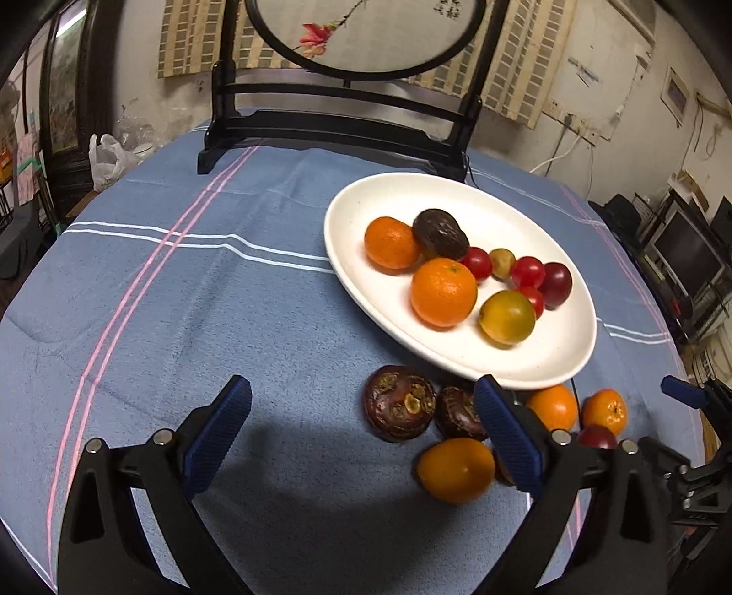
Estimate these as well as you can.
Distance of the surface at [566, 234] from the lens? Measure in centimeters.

About 37.2 cm from the camera.

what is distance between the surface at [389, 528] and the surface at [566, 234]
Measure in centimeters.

Estimated: 48.0 cm.

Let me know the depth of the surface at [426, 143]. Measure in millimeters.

About 346 mm.

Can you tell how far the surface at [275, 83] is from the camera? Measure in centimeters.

Around 27.4 cm.

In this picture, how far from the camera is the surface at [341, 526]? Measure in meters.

Maybe 0.103 m.

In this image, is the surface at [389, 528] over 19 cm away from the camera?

No.

